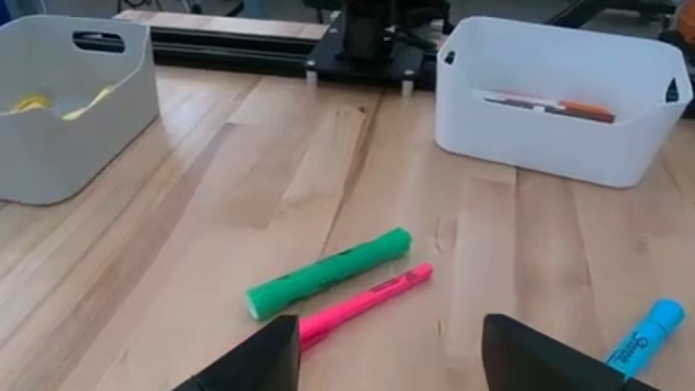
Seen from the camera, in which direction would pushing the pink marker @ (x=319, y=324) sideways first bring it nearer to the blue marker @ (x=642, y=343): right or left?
right
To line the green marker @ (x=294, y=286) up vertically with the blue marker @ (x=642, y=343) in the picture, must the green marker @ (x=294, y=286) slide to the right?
yes
